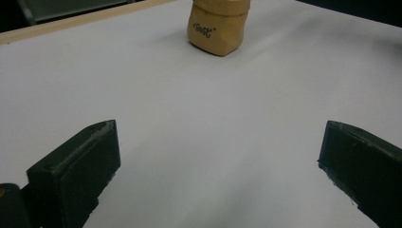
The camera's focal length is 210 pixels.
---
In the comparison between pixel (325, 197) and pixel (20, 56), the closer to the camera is pixel (325, 197).
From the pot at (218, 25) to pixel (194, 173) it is 19.7 cm.
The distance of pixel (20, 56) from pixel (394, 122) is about 46.4 cm.
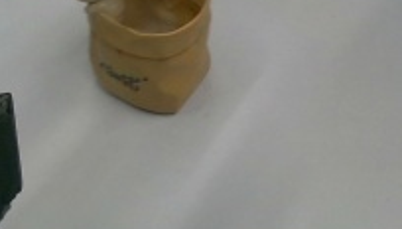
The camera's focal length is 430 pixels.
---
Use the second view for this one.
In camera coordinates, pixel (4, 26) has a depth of 35.6 cm.
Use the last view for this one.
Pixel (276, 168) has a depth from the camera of 28.0 cm.
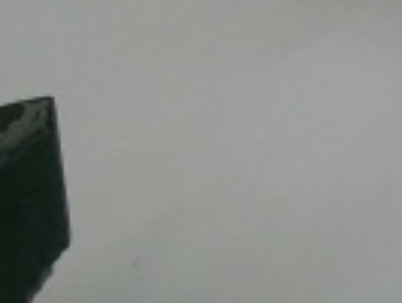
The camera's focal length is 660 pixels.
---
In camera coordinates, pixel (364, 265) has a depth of 19.9 cm.
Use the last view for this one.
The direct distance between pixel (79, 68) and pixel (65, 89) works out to 1.3 cm.
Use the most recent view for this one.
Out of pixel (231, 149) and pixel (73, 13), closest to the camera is pixel (231, 149).
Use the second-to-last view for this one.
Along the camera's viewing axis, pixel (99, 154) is 28.3 cm out.
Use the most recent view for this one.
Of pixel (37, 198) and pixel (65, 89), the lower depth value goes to pixel (37, 198).
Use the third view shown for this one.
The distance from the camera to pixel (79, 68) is 26.9 cm.
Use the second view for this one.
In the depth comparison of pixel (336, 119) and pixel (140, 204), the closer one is pixel (140, 204).
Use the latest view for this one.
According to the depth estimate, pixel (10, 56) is 27.6 cm from the camera.
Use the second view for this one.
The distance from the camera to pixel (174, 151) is 28.6 cm.
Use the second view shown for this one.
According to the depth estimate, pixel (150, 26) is 31.1 cm from the camera.
